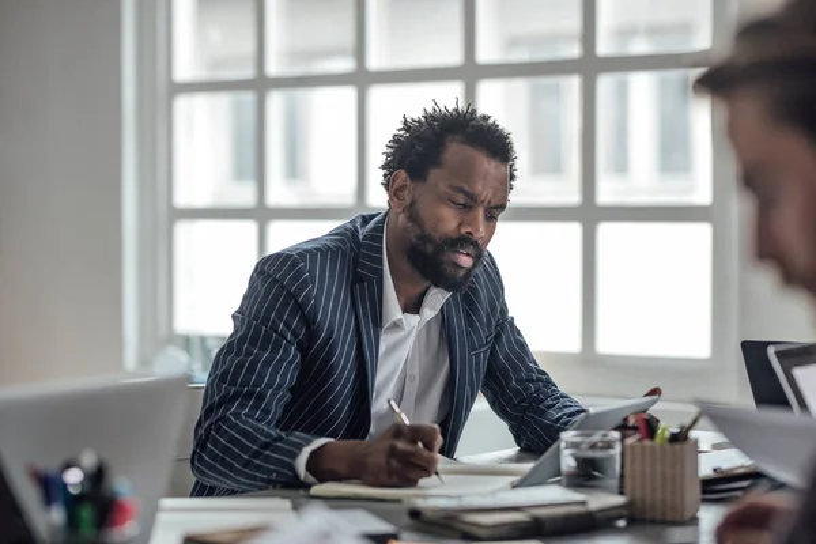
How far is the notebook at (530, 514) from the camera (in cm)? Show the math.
Endpoints: (413, 520), (628, 498)
Actual size ≈ 26.8 cm
Size in pixels = √((628 − 413)² + (520 − 498)²) = 216 px
Focal length ≈ 2000 px
Distance from the camera = focal length × actual size / size in pixels = 2000 × 26.8 / 216 = 248.1 cm
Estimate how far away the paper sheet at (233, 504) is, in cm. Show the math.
Endpoints: (158, 504), (292, 504)
Actual size ≈ 17.5 cm
Size in pixels = 292 − 158 = 134 px
Distance from the camera = focal length × actual size / size in pixels = 2000 × 17.5 / 134 = 261.2 cm
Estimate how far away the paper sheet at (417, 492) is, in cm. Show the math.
Endpoints: (308, 494), (511, 482)
Actual size ≈ 27.7 cm
Size in pixels = √((511 − 308)² + (494 − 482)²) = 203 px
Distance from the camera = focal length × actual size / size in pixels = 2000 × 27.7 / 203 = 272.9 cm
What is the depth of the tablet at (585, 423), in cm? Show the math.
Endpoints: (525, 486), (648, 394)
Actual size ≈ 21.4 cm
Size in pixels = √((648 − 525)² + (486 − 394)²) = 154 px
Distance from the camera = focal length × actual size / size in pixels = 2000 × 21.4 / 154 = 277.9 cm
